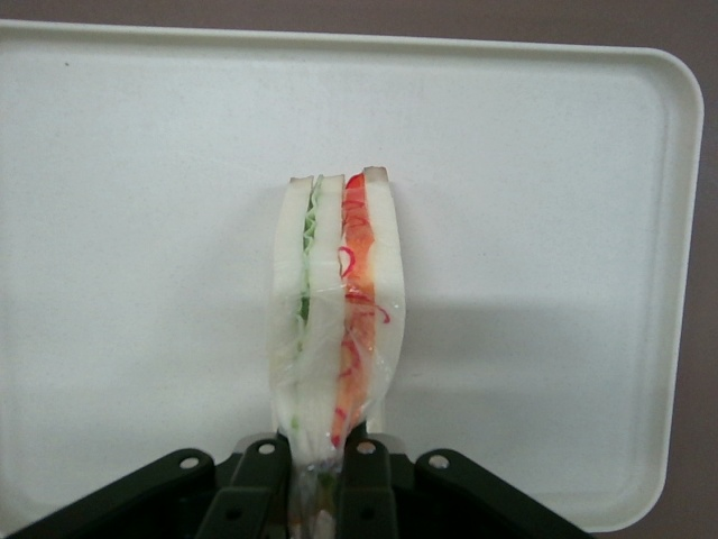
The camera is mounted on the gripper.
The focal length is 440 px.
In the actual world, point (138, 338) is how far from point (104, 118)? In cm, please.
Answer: 11.4 cm
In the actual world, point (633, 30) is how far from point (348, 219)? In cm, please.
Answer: 19.5 cm
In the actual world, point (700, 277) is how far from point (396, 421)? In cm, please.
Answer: 19.0 cm
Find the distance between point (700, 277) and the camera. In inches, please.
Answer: 9.6 in
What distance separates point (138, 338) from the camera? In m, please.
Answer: 0.232 m
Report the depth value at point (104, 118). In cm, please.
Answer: 21.8 cm
